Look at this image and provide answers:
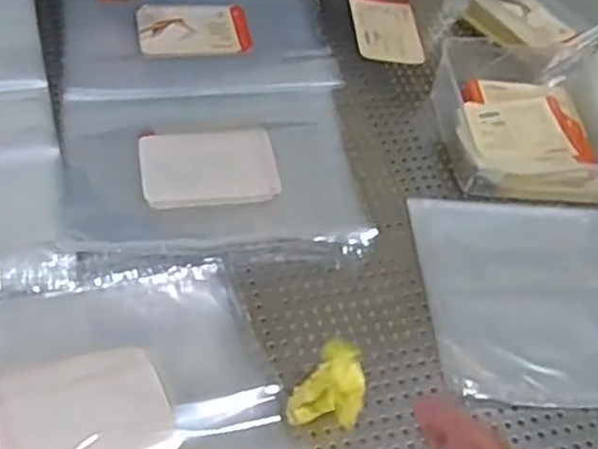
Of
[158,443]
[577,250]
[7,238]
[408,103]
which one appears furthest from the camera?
[408,103]

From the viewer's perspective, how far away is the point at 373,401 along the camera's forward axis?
65.9 cm

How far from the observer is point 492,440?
444 millimetres

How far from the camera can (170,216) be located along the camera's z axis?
0.721 m

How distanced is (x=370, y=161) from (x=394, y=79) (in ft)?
0.489

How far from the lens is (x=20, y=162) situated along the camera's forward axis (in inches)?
28.58

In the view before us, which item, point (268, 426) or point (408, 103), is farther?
point (408, 103)

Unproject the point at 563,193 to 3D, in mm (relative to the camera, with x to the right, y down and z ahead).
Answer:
(282, -33, 838)

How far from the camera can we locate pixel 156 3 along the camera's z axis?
2.981ft

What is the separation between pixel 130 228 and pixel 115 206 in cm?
3.1

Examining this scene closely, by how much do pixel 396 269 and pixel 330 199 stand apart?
0.102 metres

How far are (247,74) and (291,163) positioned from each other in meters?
0.139

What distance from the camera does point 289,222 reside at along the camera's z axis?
74.5cm

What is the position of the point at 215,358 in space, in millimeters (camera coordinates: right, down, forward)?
(-73, 117, 637)

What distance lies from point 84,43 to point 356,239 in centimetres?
39.5

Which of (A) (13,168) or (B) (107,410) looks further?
(A) (13,168)

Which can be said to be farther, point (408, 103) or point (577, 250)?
point (408, 103)

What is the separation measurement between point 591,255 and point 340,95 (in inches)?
12.54

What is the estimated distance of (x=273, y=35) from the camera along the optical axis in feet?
2.978

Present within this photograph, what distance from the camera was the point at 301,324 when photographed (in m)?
0.691

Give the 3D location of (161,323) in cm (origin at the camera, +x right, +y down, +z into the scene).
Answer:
(-12.1, 8.7, 64.2)

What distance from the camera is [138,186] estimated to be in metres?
0.741

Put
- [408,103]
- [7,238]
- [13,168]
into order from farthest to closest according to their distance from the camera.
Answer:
[408,103] → [13,168] → [7,238]
